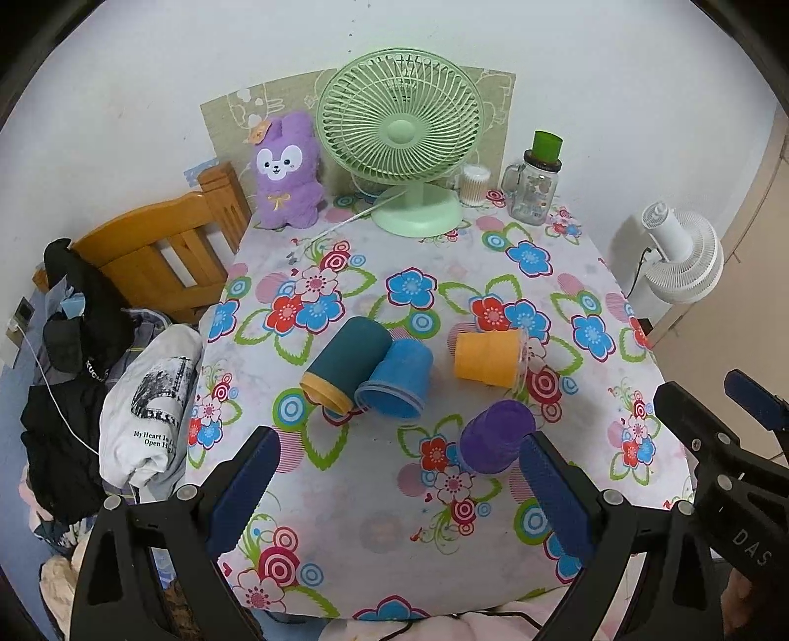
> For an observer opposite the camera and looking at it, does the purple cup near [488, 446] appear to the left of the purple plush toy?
yes
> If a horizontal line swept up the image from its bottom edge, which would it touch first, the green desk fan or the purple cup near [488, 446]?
the purple cup
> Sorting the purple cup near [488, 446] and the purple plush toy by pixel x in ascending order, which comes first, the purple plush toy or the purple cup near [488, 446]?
the purple plush toy
